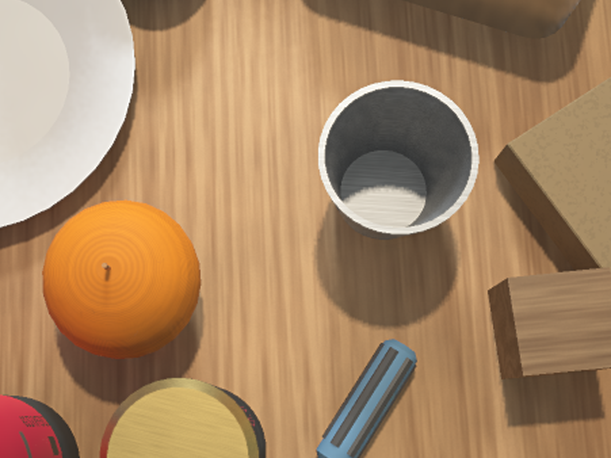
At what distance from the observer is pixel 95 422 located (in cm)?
51.5

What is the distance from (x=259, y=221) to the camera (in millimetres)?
537

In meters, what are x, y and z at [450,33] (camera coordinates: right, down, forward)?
(0.081, -0.111, 0.558)

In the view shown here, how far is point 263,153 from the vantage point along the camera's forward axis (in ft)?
1.784

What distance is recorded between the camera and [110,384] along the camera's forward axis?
51.9 centimetres

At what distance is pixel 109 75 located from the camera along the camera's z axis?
0.537 metres

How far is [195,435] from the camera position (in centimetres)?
39.5

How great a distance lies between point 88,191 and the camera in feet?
1.766

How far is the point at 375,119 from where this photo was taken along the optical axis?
0.502m

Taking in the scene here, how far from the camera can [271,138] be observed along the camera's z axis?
0.545 metres

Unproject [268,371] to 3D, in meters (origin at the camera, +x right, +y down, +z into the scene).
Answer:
(-0.020, 0.076, 0.521)

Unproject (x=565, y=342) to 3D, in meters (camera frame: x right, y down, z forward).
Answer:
(0.122, 0.053, 0.477)
